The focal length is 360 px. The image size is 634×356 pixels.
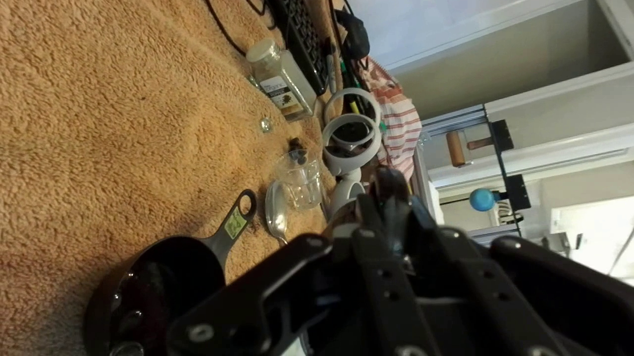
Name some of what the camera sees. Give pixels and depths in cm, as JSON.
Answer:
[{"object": "mug", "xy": [390, 184], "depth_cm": 16.0}, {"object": "cup", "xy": [218, 247], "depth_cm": 26.9}]

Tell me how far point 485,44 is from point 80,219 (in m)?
4.12

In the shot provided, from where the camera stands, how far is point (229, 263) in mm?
327

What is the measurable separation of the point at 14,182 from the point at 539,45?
4318 millimetres

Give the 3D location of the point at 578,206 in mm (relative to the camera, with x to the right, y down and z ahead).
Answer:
(2597, 272, 3660)

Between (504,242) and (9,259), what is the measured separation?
22.8cm

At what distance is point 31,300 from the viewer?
0.19m

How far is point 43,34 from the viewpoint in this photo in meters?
0.23

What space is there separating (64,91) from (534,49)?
426.6 cm

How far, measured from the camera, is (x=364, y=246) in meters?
0.12

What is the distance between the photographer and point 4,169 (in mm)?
191

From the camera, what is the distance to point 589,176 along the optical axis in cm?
363.7

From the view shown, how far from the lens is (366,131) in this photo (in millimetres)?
611

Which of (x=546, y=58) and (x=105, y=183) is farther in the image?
(x=546, y=58)

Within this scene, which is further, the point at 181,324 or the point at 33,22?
the point at 33,22

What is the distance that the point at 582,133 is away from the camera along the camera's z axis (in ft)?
9.03

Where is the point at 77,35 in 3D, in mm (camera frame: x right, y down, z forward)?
(-164, -97, 245)
